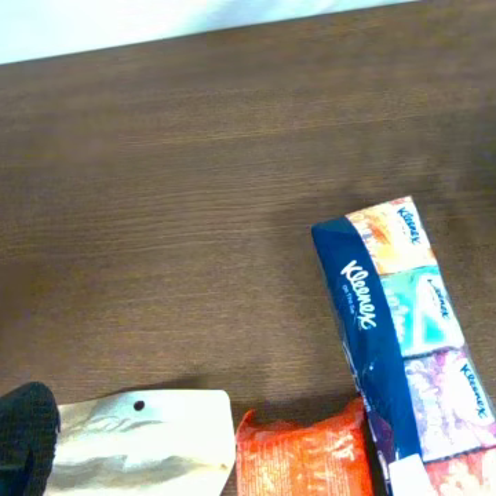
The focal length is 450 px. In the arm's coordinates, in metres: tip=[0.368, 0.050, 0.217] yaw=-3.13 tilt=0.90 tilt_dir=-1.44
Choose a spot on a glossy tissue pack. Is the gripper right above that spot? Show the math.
Glossy tissue pack: pixel (434, 422)
Going straight down, the gripper lands at: (341, 441)
Gap right in the picture ≈ 0.052 m
Gap up in the picture ≈ 0.008 m
Picture right, in the arm's axes = (cos(yaw), sin(yaw)) = (cos(-3.13), sin(-3.13)) = (-1.000, -0.012)
Picture up, in the arm's axes = (-sin(yaw), cos(yaw)) = (0.012, -1.000)
Move = gap right * picture right + gap up * picture up = 0.052 * (-1.000, -0.012) + 0.008 * (0.012, -1.000) = (-0.052, -0.009) m
Target = tip + move = (0.368, 0.050) + (-0.052, -0.009) = (0.316, 0.041) m
Length of the move = sqrt((-0.052)^2 + (-0.009)^2) = 0.053 m
Lined up (within 0.02 m)? 0.053 >= 0.02, so no
